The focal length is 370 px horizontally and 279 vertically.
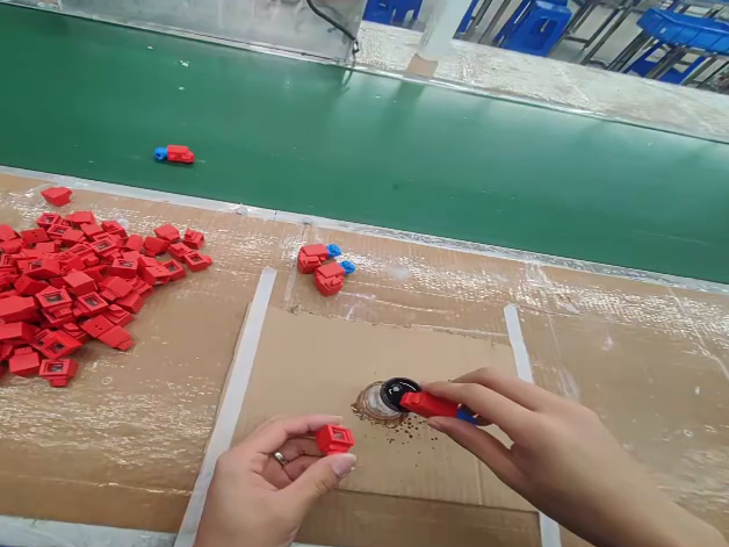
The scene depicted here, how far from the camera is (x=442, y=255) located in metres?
0.49

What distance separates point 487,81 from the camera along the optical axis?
3.209 ft

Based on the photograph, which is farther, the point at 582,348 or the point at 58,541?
the point at 582,348

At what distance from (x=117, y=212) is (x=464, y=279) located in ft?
1.35

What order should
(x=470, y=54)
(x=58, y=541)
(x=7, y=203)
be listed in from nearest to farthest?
(x=58, y=541) < (x=7, y=203) < (x=470, y=54)

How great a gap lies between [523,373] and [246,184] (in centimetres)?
43.3

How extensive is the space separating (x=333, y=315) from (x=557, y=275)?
1.052 feet

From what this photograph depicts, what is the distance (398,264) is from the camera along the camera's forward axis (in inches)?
17.81

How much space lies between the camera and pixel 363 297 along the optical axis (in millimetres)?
399

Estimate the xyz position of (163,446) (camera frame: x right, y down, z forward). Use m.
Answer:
(-0.148, 0.170, 0.239)

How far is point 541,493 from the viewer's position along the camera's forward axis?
206 mm

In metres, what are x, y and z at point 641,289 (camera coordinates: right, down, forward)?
(0.353, 0.031, 0.562)

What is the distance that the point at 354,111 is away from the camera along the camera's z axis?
74.4 cm

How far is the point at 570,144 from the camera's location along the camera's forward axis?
33.41 inches

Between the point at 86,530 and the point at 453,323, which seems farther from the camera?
the point at 453,323

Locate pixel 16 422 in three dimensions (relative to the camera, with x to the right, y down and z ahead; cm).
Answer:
(-25.5, 14.4, 21.8)

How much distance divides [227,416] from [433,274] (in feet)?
0.99

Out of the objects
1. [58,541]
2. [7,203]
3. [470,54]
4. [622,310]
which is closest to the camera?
[58,541]

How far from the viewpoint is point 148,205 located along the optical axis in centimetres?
40.2

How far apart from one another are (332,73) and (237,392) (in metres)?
0.92

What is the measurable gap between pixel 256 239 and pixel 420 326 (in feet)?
0.71

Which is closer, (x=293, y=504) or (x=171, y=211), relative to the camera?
(x=293, y=504)

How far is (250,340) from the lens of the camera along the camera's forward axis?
0.32 meters
